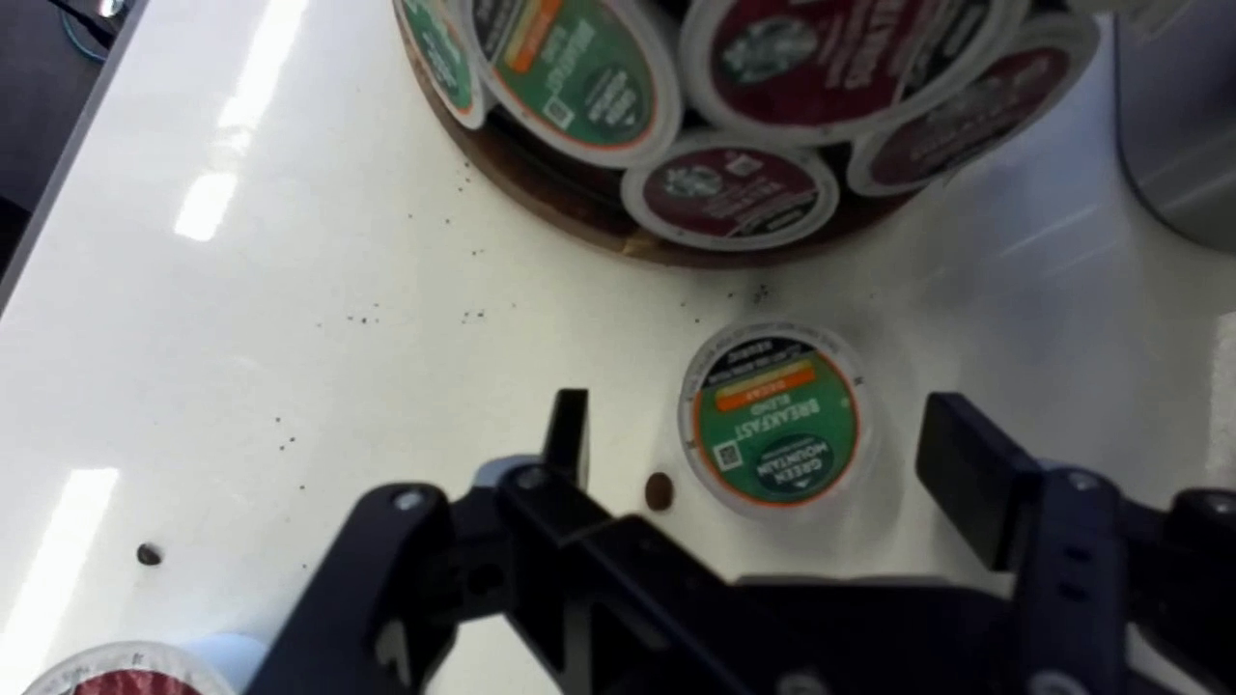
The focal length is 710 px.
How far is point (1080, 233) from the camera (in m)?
0.236
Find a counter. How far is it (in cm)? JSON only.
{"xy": [435, 367], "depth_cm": 20.4}
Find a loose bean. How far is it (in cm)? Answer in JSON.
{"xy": [658, 492], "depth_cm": 20.3}
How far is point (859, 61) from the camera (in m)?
0.112
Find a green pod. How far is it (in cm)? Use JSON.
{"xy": [776, 424], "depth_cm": 16.8}
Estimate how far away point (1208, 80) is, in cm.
21.3
